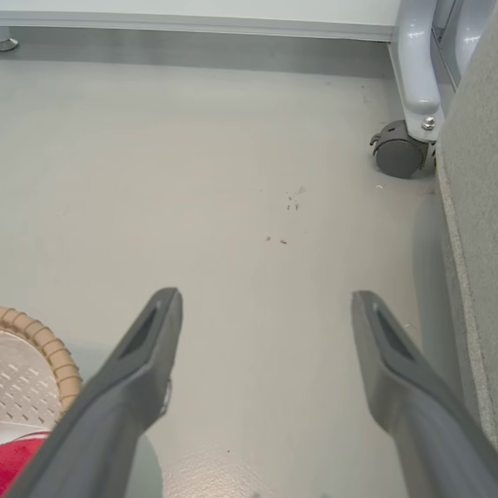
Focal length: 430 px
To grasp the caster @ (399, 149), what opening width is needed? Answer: about 58 mm
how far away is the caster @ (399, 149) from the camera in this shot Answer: about 458 mm
